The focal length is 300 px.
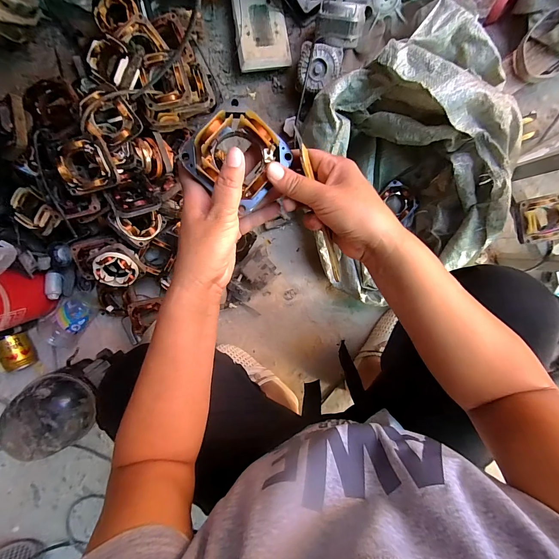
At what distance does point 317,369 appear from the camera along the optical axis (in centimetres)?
74.2

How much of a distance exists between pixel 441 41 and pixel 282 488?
28.21 inches

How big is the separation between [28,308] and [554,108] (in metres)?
1.208

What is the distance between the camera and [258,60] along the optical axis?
1.979 feet

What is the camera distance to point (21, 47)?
61.6 centimetres

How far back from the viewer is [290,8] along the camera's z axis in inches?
24.01

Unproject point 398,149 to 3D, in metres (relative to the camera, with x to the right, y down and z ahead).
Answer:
(0.248, -0.272, 0.624)

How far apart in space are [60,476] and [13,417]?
0.326 m

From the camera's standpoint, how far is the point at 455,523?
0.562 ft

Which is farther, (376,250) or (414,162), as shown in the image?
(414,162)

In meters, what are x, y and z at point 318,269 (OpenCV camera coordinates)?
(0.093, -0.024, 0.706)

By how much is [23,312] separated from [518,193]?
3.295ft

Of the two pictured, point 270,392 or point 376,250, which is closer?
point 376,250

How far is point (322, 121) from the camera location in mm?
543

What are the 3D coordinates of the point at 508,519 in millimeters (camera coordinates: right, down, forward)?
(131, 137, 170)

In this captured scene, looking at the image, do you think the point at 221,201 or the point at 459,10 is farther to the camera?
the point at 459,10

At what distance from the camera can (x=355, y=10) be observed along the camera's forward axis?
53.7 cm

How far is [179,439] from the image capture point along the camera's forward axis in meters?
0.296

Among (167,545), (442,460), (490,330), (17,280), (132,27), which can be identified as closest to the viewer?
(167,545)

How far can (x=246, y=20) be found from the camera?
595mm

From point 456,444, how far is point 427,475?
0.273 metres

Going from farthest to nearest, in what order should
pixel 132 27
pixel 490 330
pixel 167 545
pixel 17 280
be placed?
1. pixel 17 280
2. pixel 132 27
3. pixel 490 330
4. pixel 167 545

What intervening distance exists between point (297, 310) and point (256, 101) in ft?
1.575
